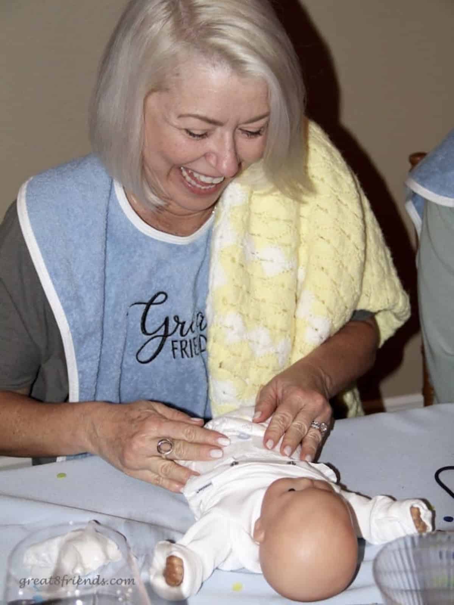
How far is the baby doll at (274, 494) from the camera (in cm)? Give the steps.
Opposite edges: (188, 506), (429, 506)
Physical size: about 29.1 cm
Size in pixels = 429 - 188 = 241 px
Focal length: about 790 px
Depth = focal length * physical size / size in pixels = 790 * 29.1 / 241 = 95.4 cm
